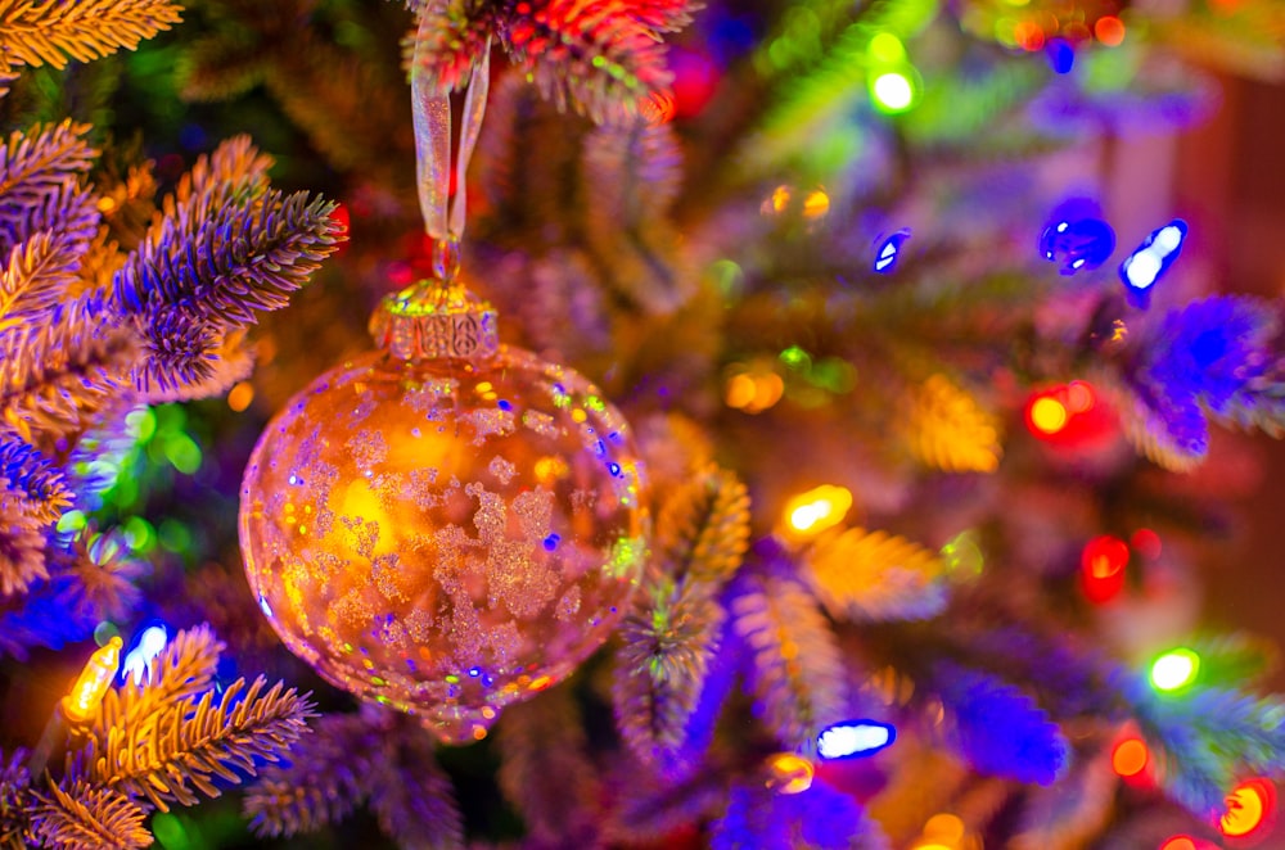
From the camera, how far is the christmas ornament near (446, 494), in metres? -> Around 0.280 m.
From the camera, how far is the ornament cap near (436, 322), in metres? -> Around 0.297 m.
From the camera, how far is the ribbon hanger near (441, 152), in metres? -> Around 0.292 m.
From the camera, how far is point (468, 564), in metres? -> Around 0.280 m.
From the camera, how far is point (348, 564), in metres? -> Around 0.280 m.
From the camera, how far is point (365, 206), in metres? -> Around 0.377 m.
